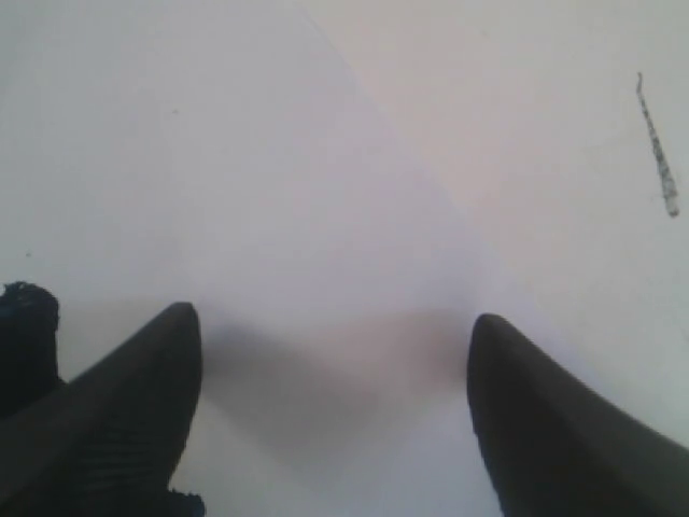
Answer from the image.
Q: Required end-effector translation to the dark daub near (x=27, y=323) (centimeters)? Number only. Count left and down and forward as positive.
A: 7.2, -1.0, 0.8
